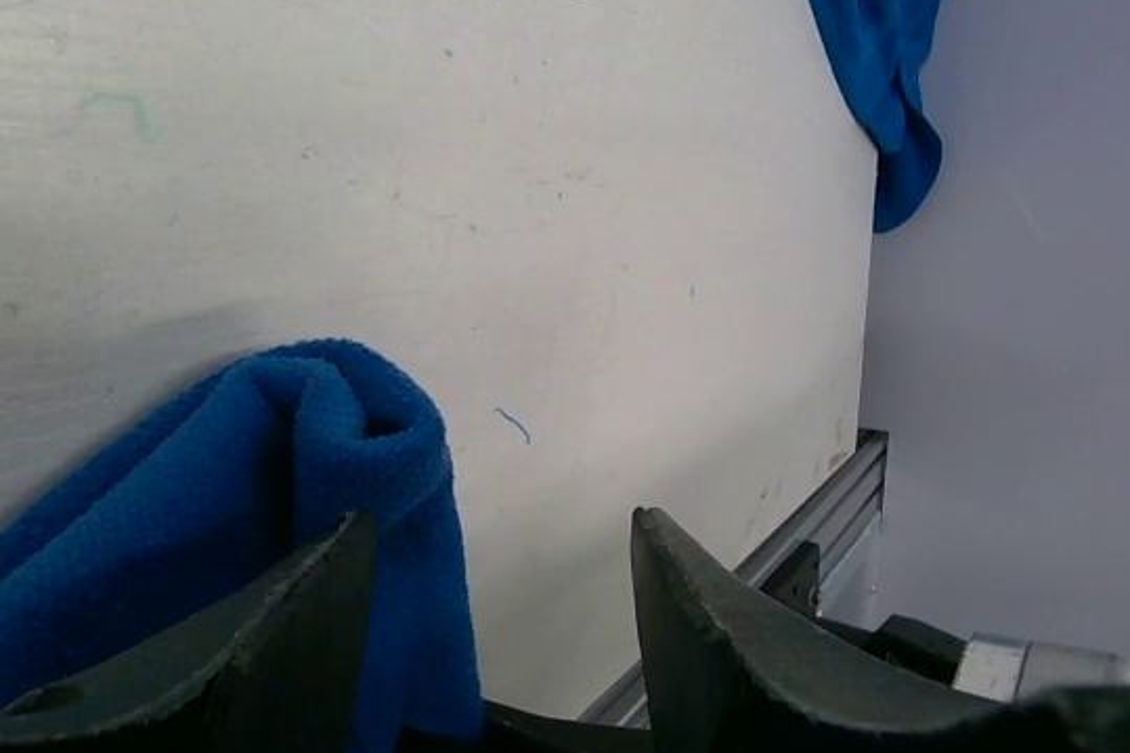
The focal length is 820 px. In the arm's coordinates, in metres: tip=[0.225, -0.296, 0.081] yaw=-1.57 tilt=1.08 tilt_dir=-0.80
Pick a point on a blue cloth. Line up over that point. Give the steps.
Blue cloth: pixel (170, 519)
Going straight down, the gripper lands at: (396, 490)
Gap right in the picture ≈ -0.033 m
Gap up in the picture ≈ -0.002 m
Picture right, in the arm's axes = (cos(yaw), sin(yaw)) = (cos(-1.57), sin(-1.57)) = (0.001, -1.000)
Picture up, in the arm's axes = (-sin(yaw), cos(yaw)) = (1.000, 0.001)
Move = gap right × picture right + gap up × picture up = -0.033 × (0.001, -1.000) + (-0.002) × (1.000, 0.001) = (-0.002, 0.033) m
Goal = tip + move = (0.225, -0.296) + (-0.002, 0.033) = (0.223, -0.263) m
Distance to move = √((-0.002)² + 0.033²) = 0.033 m
Lined up before the move (within 0.02 m)? 0.033 ≥ 0.02, so no
